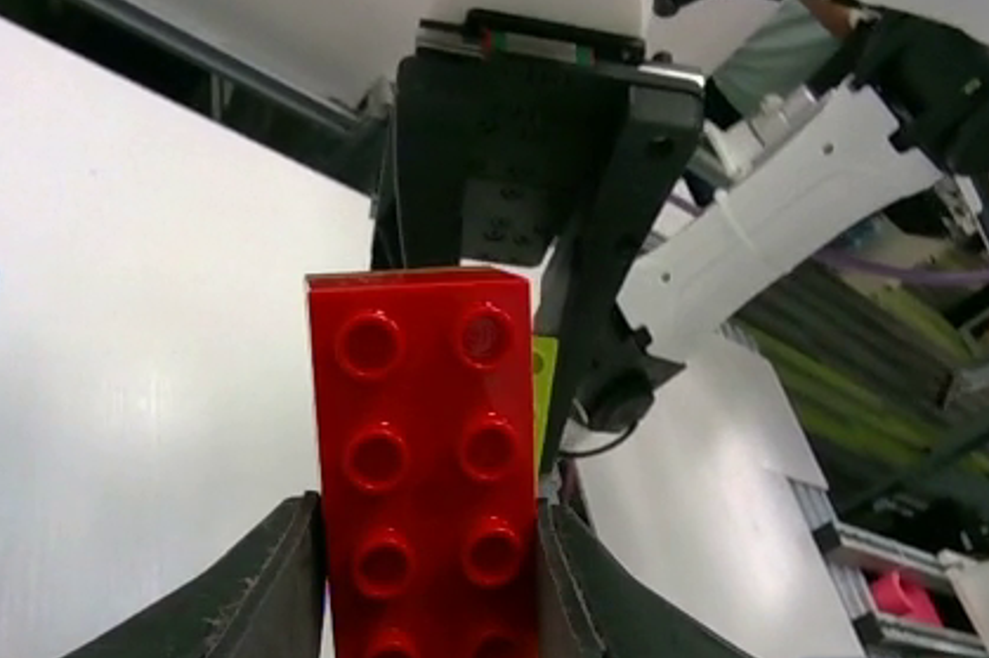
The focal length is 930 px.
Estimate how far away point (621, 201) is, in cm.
26.3
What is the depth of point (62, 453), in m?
0.47
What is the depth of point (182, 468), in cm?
51.3
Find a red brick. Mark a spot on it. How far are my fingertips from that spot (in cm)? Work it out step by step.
Where the fingertips would meet: pixel (429, 522), depth ~ 14.9 cm
Red brick: pixel (421, 484), depth ~ 13.7 cm
Ahead = object depth - fingertip depth = 13.7 - 14.9 = -1.2 cm
Right of the fingertips ~ -0.1 cm
Down from the fingertips ~ -0.7 cm
Total distance = sqrt(ahead**2 + right**2 + down**2) = sqrt((-1.2)**2 + (-0.1)**2 + (-0.7)**2) = 1.4 cm
